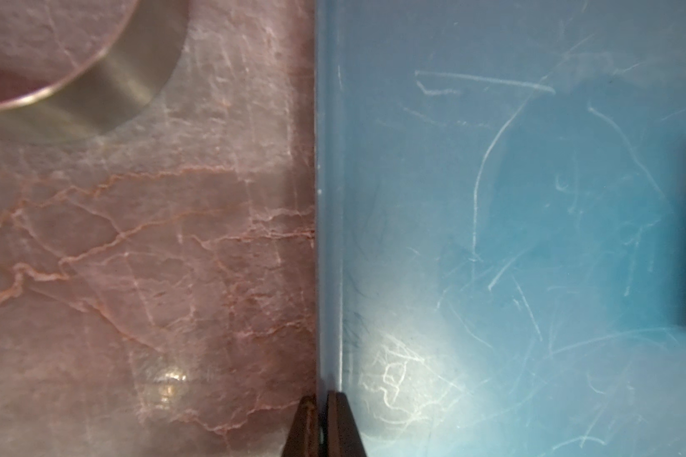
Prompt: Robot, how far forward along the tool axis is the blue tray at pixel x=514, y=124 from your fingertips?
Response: ~0.038 m.

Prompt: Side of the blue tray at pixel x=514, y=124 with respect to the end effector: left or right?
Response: Right.

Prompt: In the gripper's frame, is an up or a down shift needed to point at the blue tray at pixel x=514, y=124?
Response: Up.

